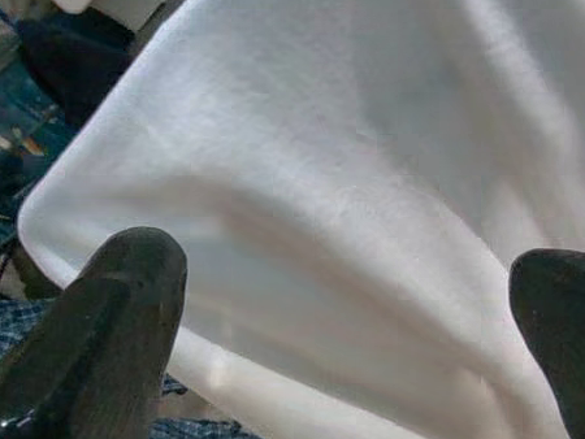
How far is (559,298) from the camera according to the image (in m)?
0.085

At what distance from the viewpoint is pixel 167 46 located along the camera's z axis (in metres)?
0.127

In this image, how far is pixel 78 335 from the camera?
64 millimetres

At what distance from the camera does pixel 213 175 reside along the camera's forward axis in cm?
13.5

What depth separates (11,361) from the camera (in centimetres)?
6.2

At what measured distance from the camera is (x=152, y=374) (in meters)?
0.084

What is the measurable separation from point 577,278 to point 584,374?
0.015 meters

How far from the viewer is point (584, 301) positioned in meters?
0.076

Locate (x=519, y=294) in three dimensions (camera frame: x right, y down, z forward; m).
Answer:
(0.045, 0.015, 0.100)

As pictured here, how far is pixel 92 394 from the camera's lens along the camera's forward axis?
0.206ft

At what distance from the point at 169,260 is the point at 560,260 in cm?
7.0

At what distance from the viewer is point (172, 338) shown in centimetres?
10.0

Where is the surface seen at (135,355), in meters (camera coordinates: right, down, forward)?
(-0.023, 0.020, 0.075)

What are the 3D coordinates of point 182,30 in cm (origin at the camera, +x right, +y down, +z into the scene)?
(-2.6, -4.5, 12.6)
